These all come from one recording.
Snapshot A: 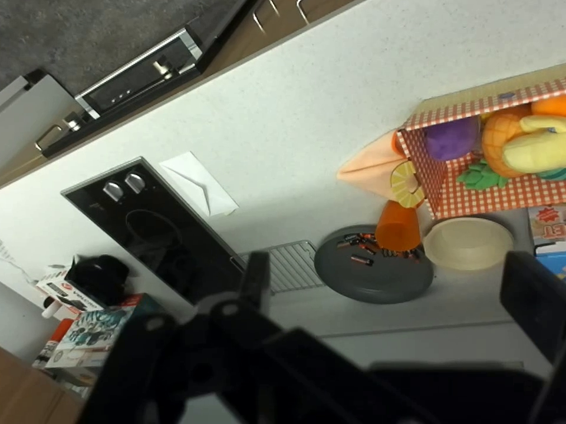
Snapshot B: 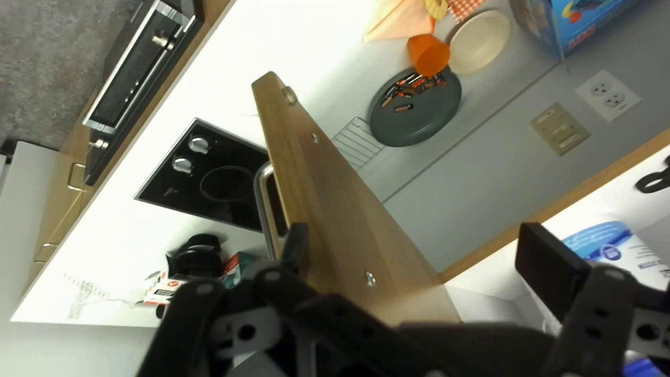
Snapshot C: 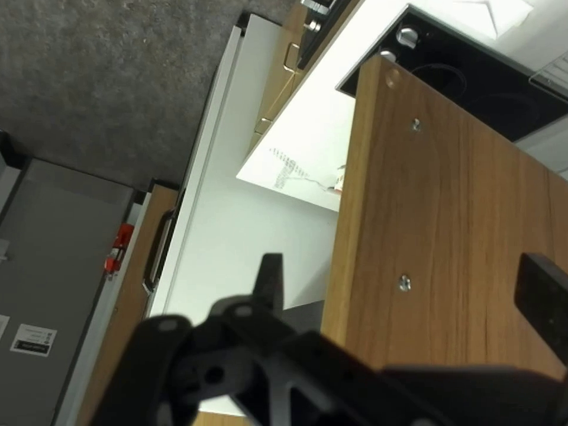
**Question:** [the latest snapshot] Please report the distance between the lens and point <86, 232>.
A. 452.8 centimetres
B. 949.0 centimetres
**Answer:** A.

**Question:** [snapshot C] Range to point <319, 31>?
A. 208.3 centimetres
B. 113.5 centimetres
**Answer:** B.

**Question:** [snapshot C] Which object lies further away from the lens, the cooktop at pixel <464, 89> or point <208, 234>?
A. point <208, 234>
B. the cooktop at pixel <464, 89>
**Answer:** A.

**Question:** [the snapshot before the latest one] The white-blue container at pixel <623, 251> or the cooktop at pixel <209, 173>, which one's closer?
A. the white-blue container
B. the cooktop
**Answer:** A.

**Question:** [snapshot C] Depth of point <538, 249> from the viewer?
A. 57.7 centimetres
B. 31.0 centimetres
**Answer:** B.

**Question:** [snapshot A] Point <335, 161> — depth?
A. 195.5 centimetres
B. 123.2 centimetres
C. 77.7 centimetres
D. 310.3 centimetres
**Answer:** C.

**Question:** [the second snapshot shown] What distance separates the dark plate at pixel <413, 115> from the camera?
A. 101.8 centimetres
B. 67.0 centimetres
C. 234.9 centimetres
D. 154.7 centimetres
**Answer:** A.

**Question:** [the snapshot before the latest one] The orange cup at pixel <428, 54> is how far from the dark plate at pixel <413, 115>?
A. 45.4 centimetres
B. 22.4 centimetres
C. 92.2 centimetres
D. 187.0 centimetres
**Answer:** B.

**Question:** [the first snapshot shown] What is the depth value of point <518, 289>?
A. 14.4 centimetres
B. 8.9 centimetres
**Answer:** A.

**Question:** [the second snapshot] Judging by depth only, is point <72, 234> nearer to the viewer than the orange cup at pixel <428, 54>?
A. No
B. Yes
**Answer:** A.

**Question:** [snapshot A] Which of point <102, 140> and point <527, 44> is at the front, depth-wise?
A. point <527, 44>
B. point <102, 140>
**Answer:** A.

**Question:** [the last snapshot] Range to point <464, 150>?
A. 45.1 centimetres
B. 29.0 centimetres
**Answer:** B.

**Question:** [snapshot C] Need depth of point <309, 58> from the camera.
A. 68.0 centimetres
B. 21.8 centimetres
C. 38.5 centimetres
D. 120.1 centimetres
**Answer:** D.

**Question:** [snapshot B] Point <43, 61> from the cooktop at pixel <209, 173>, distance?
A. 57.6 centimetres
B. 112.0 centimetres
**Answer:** B.

